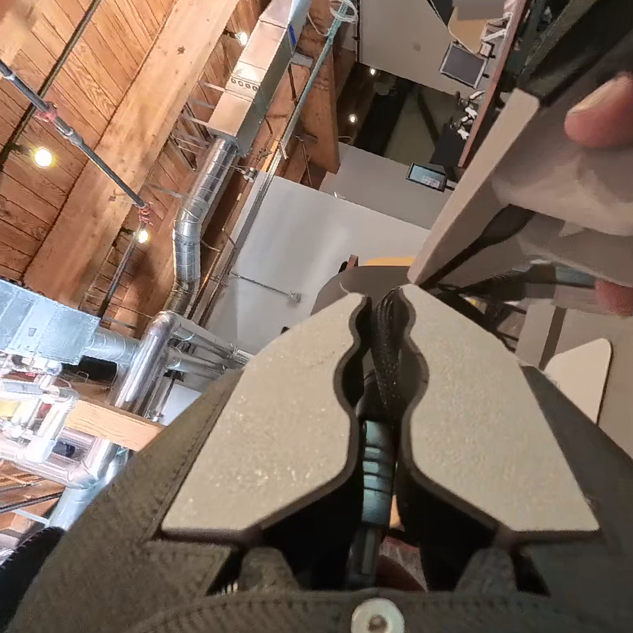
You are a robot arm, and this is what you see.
Q1. please estimate depth for pixel (156, 491)
A1. Somewhere near 7 cm.

Q2. Am I right that pixel (210, 157) is closer to the camera than pixel (142, 572), or not? True or false?
A2. False.

Q3. If I'm looking through this camera, how far away is pixel (218, 203)?
A3. 476 cm or so.

